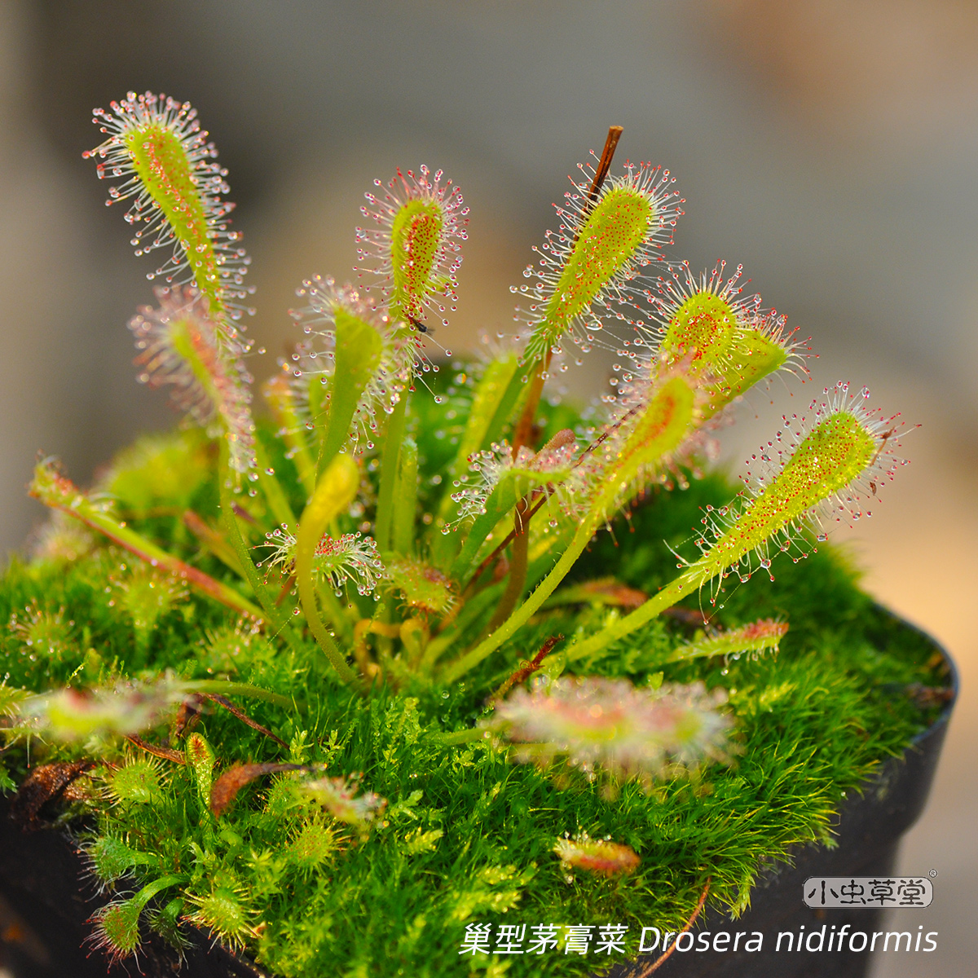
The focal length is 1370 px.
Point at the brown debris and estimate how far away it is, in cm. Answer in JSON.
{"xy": [240, 779], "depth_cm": 10.0}
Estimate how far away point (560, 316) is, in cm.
11.4
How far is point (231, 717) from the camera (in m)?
0.109
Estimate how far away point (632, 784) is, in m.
0.106
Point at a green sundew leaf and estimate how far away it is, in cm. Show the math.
Position in the image: (474, 442)
Endpoints: (433, 561), (505, 354)
Apparent size = √((505 - 433)² + (561 - 354)²) = 219 px
Actual size ≈ 2.0 cm
Depth = focal length × actual size / apparent size = 1370 × 2.0 / 219 = 12.5 cm
